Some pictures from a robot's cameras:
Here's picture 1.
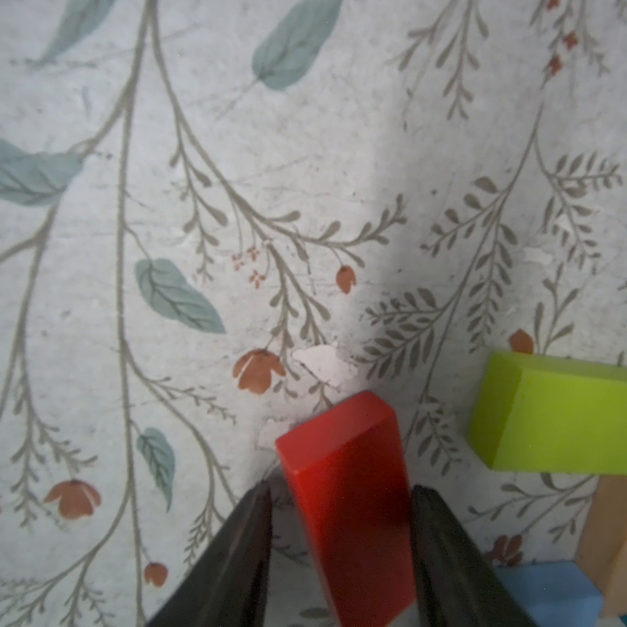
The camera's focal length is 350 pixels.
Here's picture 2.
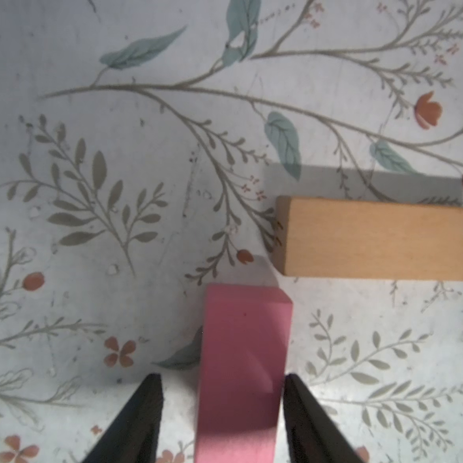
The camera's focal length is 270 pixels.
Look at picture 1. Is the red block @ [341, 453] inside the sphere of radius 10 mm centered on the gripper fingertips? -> no
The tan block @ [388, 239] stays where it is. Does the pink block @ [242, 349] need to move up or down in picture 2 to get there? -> up
